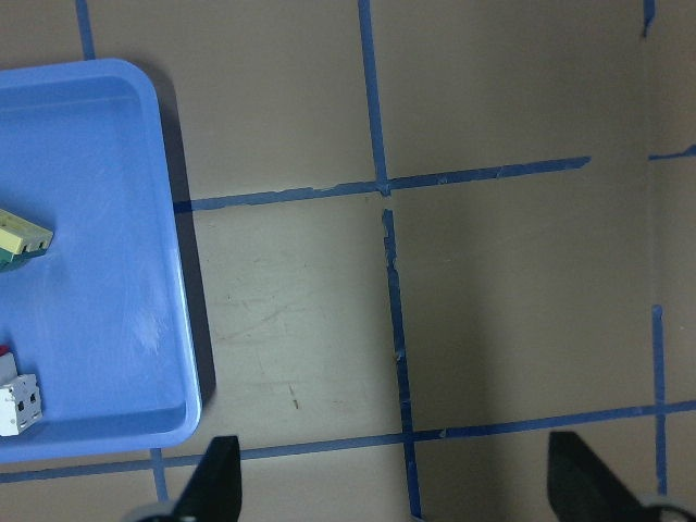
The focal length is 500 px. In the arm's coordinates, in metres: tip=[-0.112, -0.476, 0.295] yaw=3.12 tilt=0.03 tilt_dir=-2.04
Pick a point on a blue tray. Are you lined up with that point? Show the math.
Blue tray: at (95, 315)
Spot straight below the gripper: (363, 297)
Offset right in the picture: about -0.244 m
Offset up in the picture: about -0.011 m
Picture right, in the arm's axes = (cos(yaw), sin(yaw)) = (cos(3.12), sin(3.12)) = (-1.000, 0.022)
Picture up, in the arm's axes = (-sin(yaw), cos(yaw)) = (-0.022, -1.000)
Move = offset right * picture right + offset up * picture up = -0.244 * (-1.000, 0.022) + (-0.011) * (-0.022, -1.000) = (0.244, 0.006) m
Target = tip + move = (-0.112, -0.476) + (0.244, 0.006) = (0.132, -0.470) m
Distance to move = sqrt(0.244^2 + 0.006^2) = 0.244 m
Lined up (within 0.02 m)? 0.244 >= 0.02, so no
